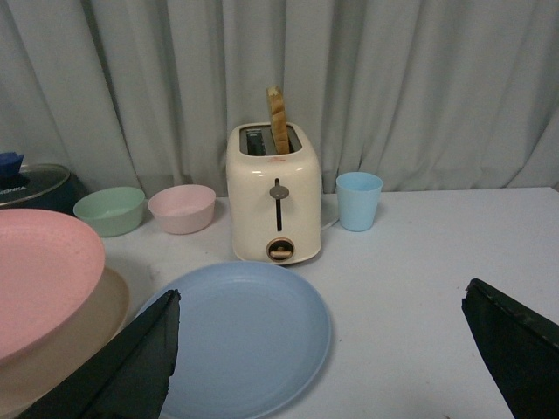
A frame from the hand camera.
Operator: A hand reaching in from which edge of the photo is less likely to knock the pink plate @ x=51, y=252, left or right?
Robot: right
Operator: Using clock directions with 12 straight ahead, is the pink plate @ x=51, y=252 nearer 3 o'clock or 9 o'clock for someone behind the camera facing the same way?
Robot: 9 o'clock
